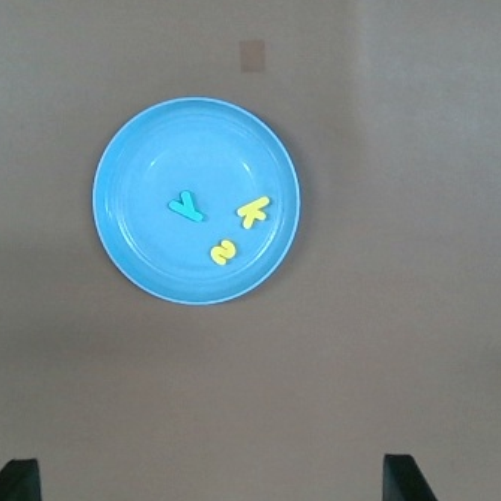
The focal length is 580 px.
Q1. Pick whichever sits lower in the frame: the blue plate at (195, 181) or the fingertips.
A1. The fingertips.

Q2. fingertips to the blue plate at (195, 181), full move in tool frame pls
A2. Left by 4.5 centimeters / up by 9.2 centimeters / forward by 41.2 centimeters.

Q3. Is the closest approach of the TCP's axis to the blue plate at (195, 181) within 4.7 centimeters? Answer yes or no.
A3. No.

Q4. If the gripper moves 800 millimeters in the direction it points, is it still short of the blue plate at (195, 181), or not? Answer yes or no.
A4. No.

